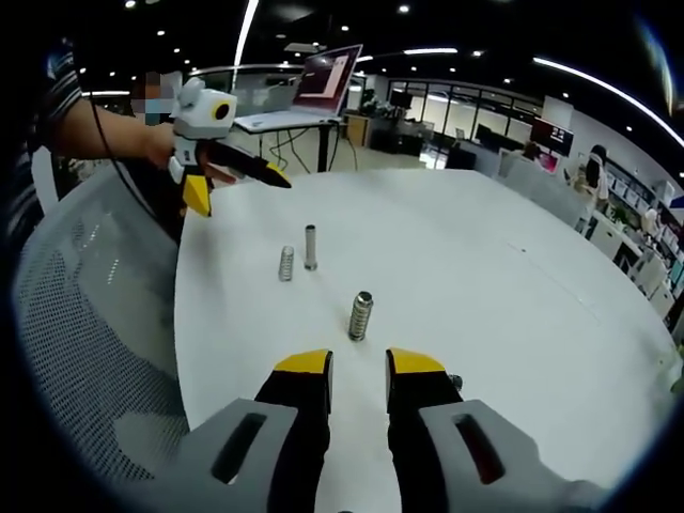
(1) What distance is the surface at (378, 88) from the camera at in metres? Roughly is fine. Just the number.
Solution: 4.8
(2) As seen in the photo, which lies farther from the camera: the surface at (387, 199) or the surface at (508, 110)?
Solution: surface at (508, 110)
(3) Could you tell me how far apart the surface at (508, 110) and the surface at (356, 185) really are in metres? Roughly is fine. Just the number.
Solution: 5.6
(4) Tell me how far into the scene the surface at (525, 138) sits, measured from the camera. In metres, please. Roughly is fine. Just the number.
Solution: 3.4
